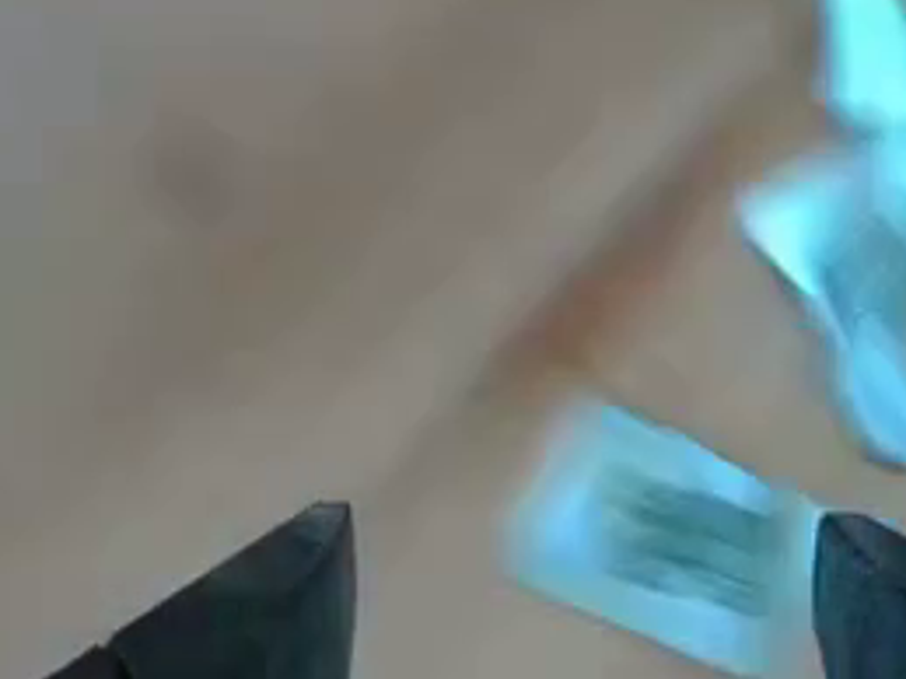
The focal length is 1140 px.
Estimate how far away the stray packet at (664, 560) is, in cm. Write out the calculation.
Real size ≈ 3.5 cm
Edges: (633, 633), (711, 453)
Size in the image = √((711 − 633)² + (633 − 453)²) = 196 px
Distance from the camera = focal length × real size / size in the image = 1140 × 3.5 / 196 = 20.4 cm
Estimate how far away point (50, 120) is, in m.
0.152
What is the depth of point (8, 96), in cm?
14.9
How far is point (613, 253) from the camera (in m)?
0.183
